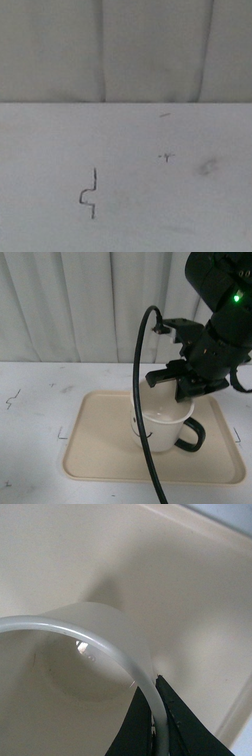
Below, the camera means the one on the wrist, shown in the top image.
In terms of distance to the camera, between the point at <14, 102> and the point at <110, 20> the larger belongs to the point at <14, 102>.
In terms of distance to the camera, between the point at <115, 200> and the point at <29, 71> the larger belongs to the point at <29, 71>.
In terms of distance to the camera, between the point at <241, 158> and the point at <41, 227> the larger belongs to the point at <241, 158>.
The range from the camera to the point at <122, 42> is 0.541 m.
The point at <115, 200> and the point at <41, 227> are 0.076 m apart.
